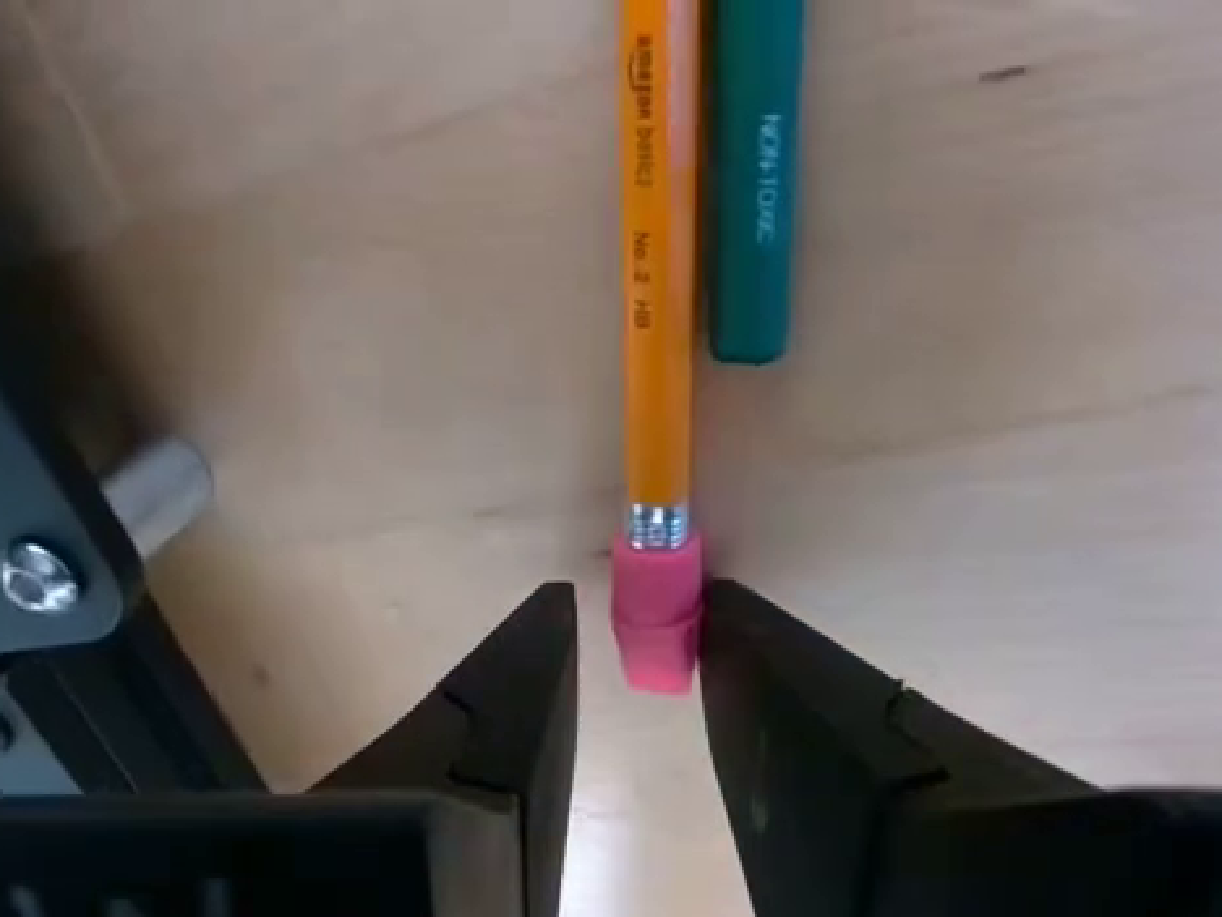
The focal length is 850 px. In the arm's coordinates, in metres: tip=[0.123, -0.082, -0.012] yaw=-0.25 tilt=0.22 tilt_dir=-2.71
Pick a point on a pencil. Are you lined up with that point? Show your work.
Pencil: at (659, 547)
Where the gripper would land: (631, 625)
Error right in the image ≈ 0.004 m
Error up in the image ≈ 0.014 m
Image right, in the arm's axes = (cos(yaw), sin(yaw)) = (cos(-0.25), sin(-0.25)) = (0.969, -0.247)
Image up, in the arm's axes = (-sin(yaw), cos(yaw)) = (0.247, 0.969)
Move = error right × image right + error up × image up = 0.004 × (0.969, -0.247) + 0.014 × (0.247, 0.969) = (0.007, 0.013) m
New position = tip + move = (0.123, -0.082) + (0.007, 0.013) = (0.130, -0.069) m
Length of the move = √(0.007² + 0.013²) = 0.015 m
Lined up (within 0.02 m)? 0.015 < 0.02, so yes
